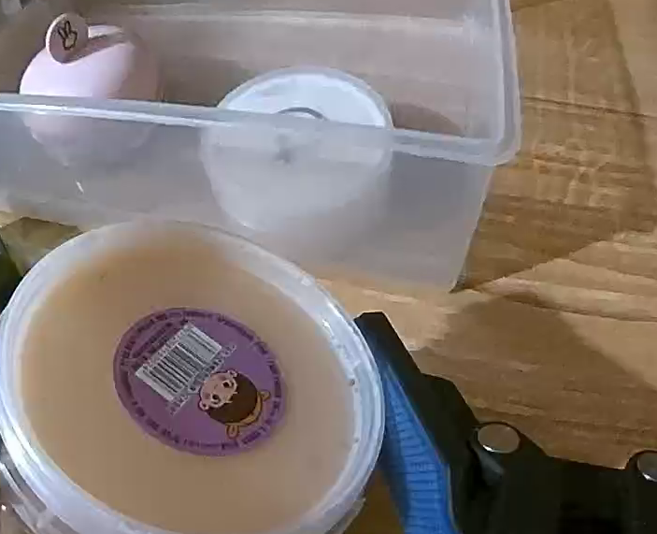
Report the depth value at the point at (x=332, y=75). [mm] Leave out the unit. 200
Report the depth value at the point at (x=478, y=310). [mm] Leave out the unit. 185
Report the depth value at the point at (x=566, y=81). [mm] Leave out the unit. 236
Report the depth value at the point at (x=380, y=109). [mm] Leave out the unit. 190
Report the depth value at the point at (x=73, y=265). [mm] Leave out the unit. 87
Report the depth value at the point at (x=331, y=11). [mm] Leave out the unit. 272
